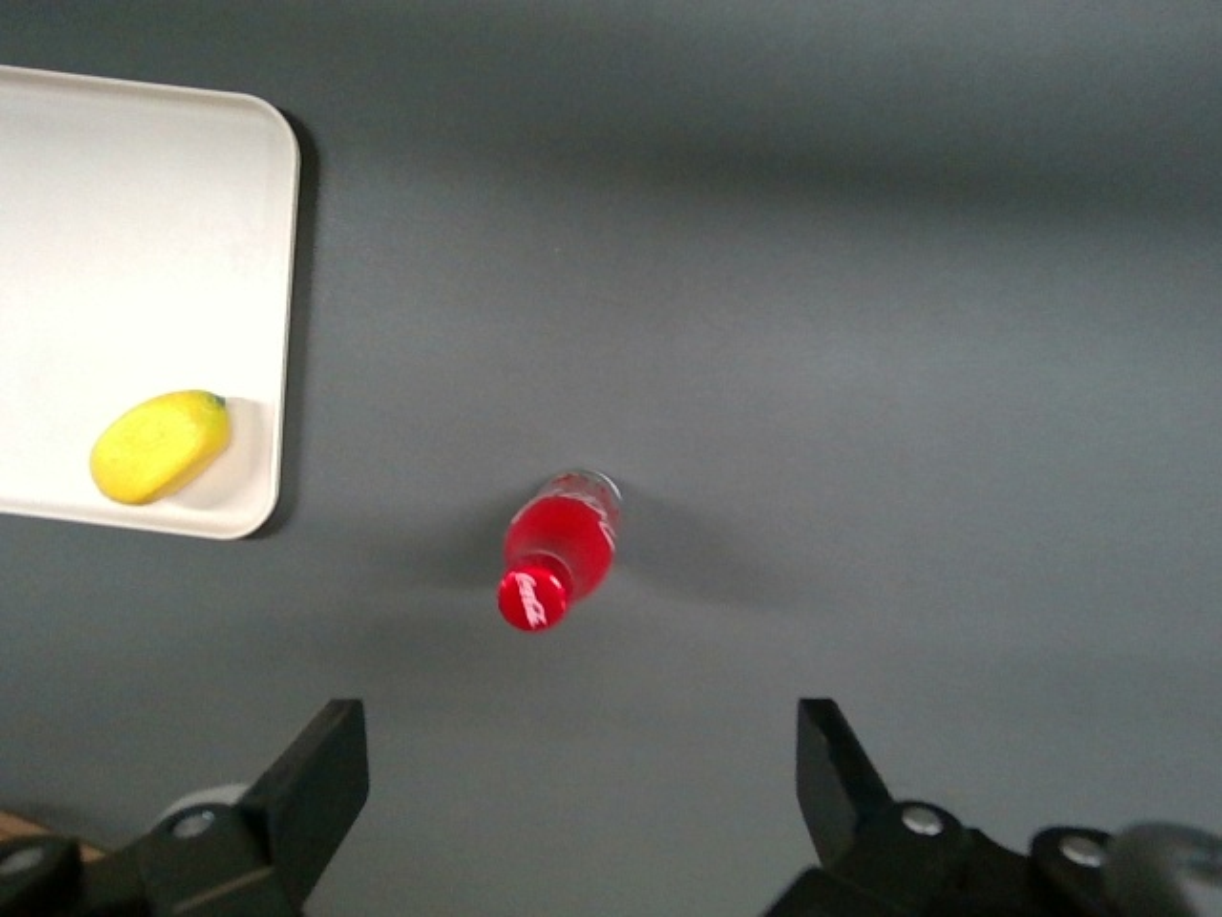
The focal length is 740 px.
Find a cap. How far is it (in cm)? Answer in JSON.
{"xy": [531, 597], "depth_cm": 27.6}
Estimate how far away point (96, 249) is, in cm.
44.5
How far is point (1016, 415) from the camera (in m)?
0.447
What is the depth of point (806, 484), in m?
0.454
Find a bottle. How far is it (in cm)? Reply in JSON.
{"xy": [562, 535], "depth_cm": 31.3}
